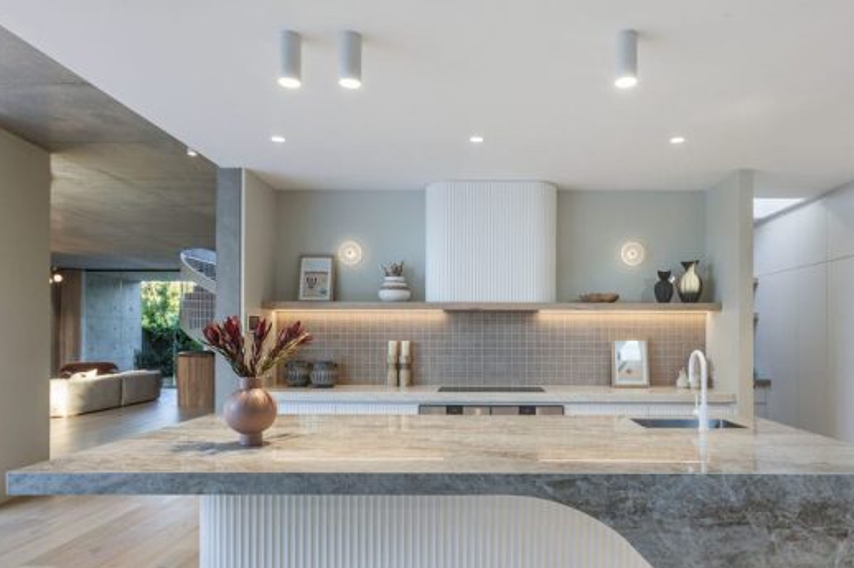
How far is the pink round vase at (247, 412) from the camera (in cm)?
206.2
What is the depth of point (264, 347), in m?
2.139
